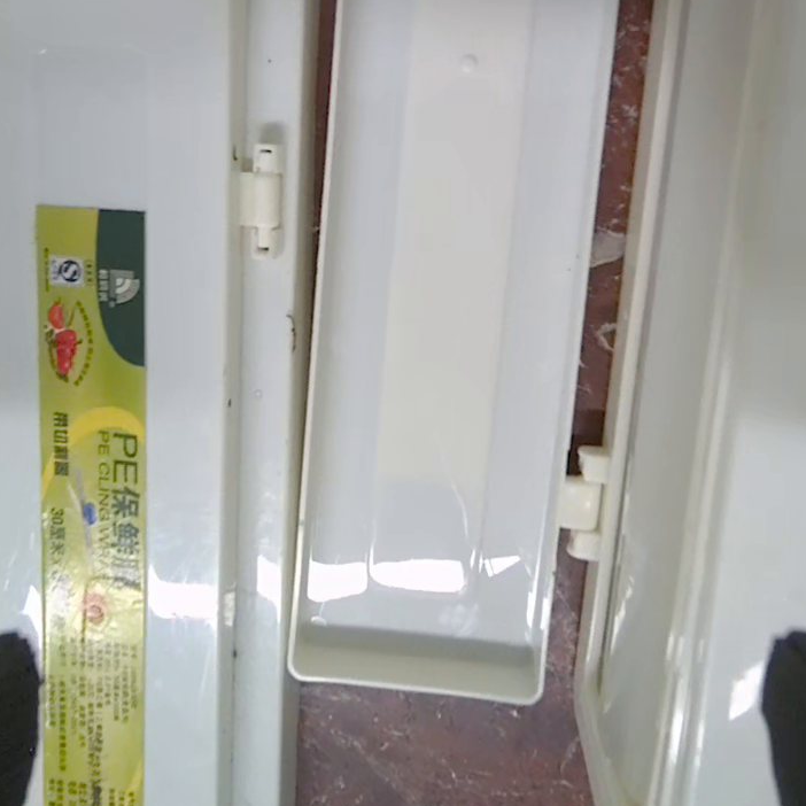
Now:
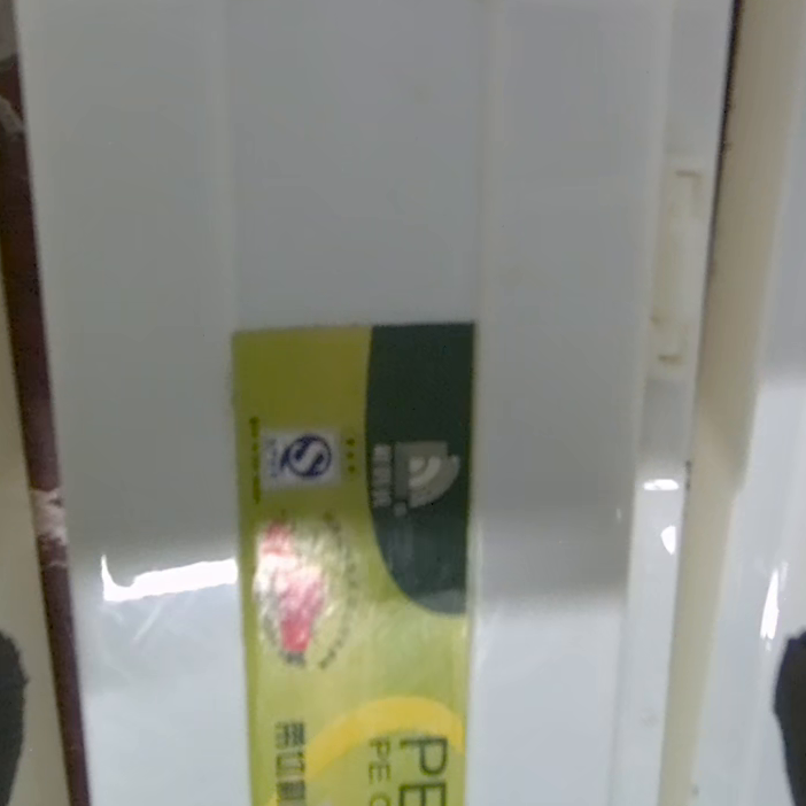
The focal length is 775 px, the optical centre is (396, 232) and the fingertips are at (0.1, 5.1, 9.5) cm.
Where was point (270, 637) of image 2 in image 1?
[51, 363]
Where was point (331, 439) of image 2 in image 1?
[80, 263]
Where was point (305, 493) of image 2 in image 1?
[68, 289]
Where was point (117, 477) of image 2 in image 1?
out of view
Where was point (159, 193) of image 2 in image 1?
[7, 139]
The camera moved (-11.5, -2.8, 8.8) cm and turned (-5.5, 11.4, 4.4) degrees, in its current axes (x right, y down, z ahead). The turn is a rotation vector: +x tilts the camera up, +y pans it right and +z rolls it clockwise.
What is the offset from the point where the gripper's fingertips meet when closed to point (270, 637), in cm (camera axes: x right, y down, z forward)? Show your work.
Same point in image 1: (51, 363)
Lens distortion: small
Without the rotation = (51, 363) rotated by (5.5, -11.4, -4.4) degrees = (-138, 333)
Parallax in x = -138 − 270 = -408 px
Pixels from centre = -138 − 396 = -534 px
Depth = (focal length × move right − pixels from centre × move ahead) / parallax = (775 × (-11.5) − (-534) × 8.8) / (-408) = (-8912.5 − (-4699.2)) / (-408) = -4213.3 / (-408) = 10.3 cm
Right of the camera ≈ -1.7 cm
Down from the camera ≈ 5.0 cm
Offset = (right, down, depth) − fingertips = (-1.7, 5.0, 10.3) − (0.1, 5.1, 9.5) = (-1.8, -0.1, 0.8) cm
Between the fingers? maybe
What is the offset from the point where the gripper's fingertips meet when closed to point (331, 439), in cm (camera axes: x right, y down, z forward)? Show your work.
Same point in image 1: (80, 263)
Lens distortion: small
Without the rotation = (80, 263) rotated by (5.5, -11.4, -4.4) degrees = (-117, 221)
Parallax in x = -117 − 331 = -448 px
Pixels from centre = -117 − 396 = -513 px
Depth = (focal length × move right − pixels from centre × move ahead) / parallax = (775 × (-11.5) − (-513) × 8.8) / (-448) = (-8912.5 − (-4514.4)) / (-448) = -4398.1 / (-448) = 9.8 cm
Right of the camera ≈ -0.8 cm
Down from the camera ≈ 2.4 cm
Offset = (right, down, depth) − fingertips = (-0.8, 2.4, 9.8) − (0.1, 5.1, 9.5) = (-0.9, -2.7, 0.3) cm
Between the fingers? no
